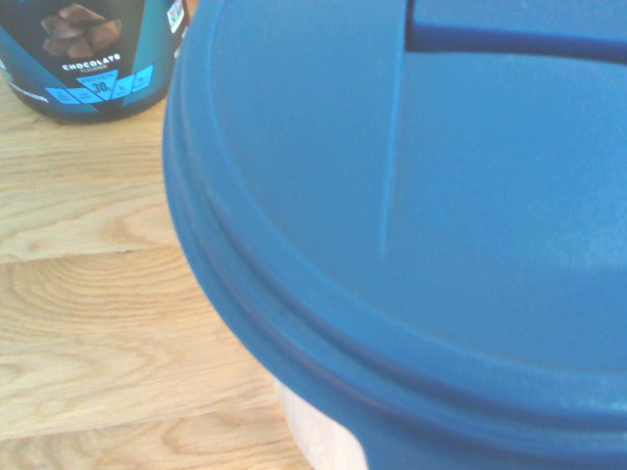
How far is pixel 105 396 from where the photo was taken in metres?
0.30

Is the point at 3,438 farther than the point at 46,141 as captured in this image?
No

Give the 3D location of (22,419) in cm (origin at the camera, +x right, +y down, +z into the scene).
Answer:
(-14.4, 9.4, 29.5)

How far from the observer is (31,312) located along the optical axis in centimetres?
32.6

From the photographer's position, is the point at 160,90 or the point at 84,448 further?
the point at 160,90

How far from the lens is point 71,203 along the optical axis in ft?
1.20

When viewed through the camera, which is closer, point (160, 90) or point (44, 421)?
point (44, 421)

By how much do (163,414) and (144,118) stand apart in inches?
7.92

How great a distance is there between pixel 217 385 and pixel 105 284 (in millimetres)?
89

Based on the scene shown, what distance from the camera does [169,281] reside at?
1.106 feet

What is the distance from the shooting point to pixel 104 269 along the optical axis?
34.0 centimetres

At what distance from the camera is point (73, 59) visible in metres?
0.35

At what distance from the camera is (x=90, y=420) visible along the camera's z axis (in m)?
0.29

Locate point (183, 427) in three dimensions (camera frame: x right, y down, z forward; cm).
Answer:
(-6.4, 9.7, 29.4)

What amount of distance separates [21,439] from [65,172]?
0.16 meters

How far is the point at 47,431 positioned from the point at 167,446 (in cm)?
5.9

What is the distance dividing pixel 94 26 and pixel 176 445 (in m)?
0.23

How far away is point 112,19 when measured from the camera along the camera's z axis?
1.104ft

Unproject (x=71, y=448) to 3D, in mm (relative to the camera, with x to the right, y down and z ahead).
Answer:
(-117, 105, 288)

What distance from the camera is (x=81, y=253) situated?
34.6cm

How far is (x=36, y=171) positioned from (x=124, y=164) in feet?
0.18
